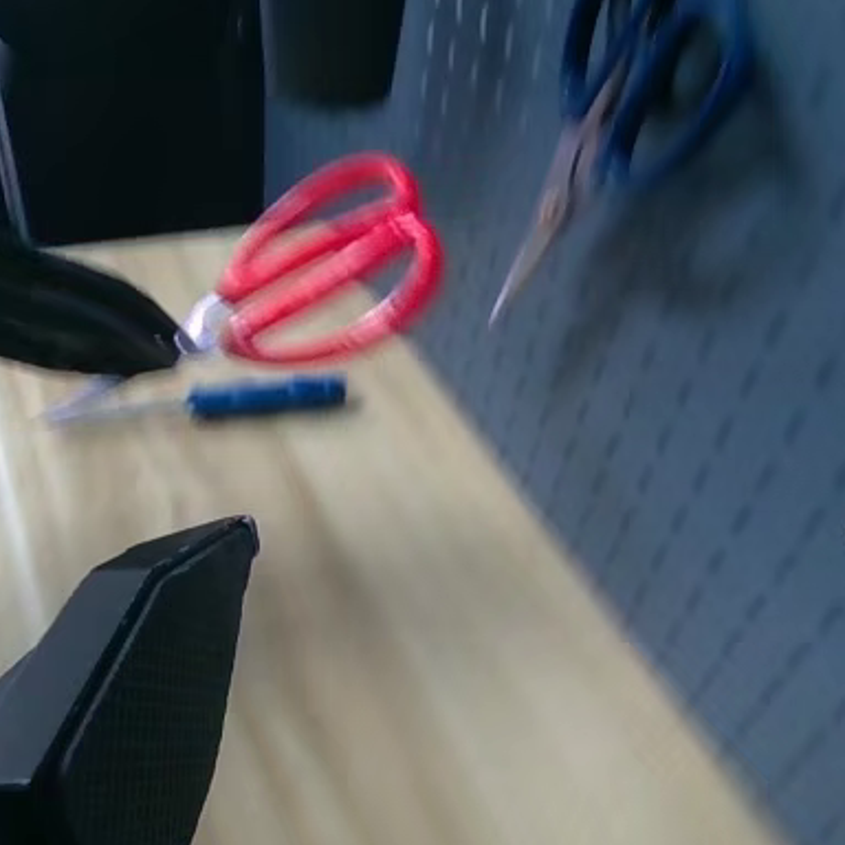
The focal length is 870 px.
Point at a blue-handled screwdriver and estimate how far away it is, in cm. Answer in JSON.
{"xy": [309, 390], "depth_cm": 49.5}
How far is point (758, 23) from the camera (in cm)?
26.6
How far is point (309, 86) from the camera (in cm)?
41.0
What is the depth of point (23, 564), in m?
0.398
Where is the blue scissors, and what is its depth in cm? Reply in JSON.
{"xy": [656, 3], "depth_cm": 26.5}
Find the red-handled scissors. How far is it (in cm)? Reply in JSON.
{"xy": [271, 284], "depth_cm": 30.3}
